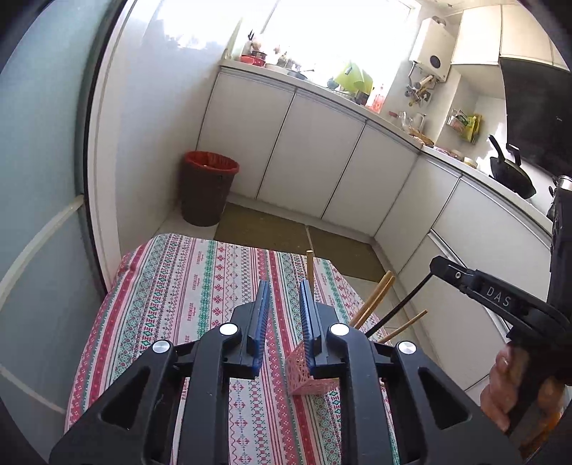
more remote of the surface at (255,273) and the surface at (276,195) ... The surface at (276,195).
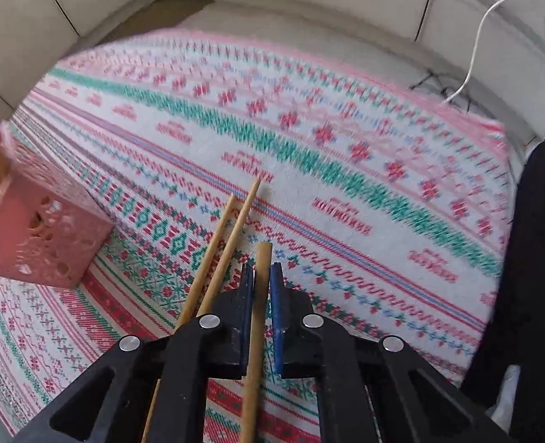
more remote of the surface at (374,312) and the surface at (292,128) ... The surface at (292,128).
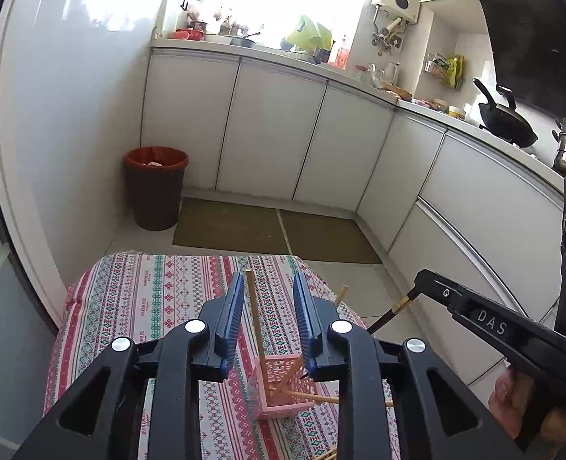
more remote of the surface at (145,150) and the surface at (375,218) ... The surface at (375,218).
